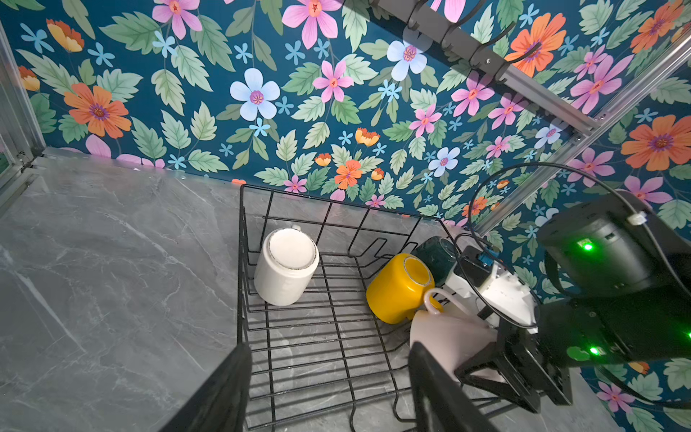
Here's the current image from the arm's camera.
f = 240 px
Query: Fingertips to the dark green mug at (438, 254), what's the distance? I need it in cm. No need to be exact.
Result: 39 centimeters
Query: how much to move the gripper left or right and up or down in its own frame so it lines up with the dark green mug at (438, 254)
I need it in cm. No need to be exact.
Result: right 19 centimeters; down 17 centimeters
